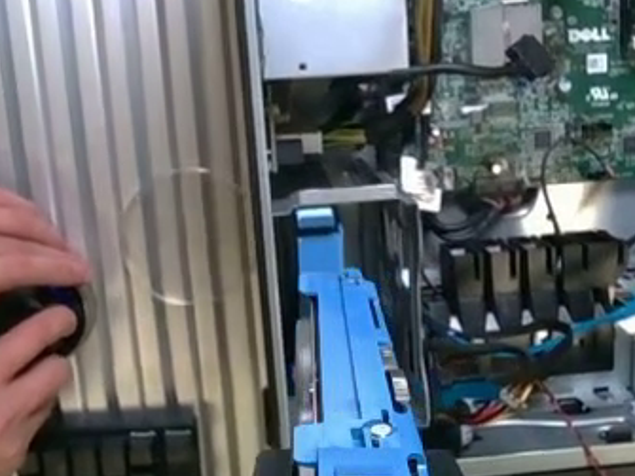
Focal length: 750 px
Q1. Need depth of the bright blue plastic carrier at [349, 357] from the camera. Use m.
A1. 0.163 m

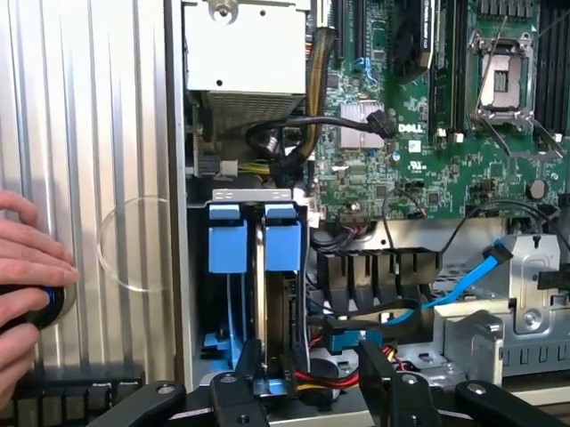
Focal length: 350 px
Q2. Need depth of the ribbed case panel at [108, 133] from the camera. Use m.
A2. 0.332 m

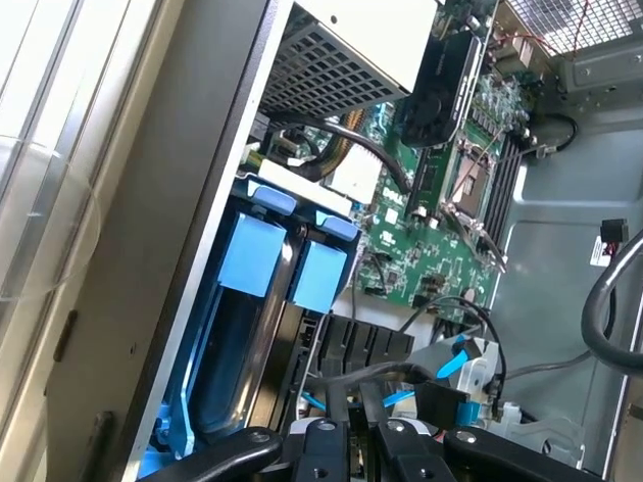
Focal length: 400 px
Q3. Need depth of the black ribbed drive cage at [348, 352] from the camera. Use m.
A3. 0.257 m

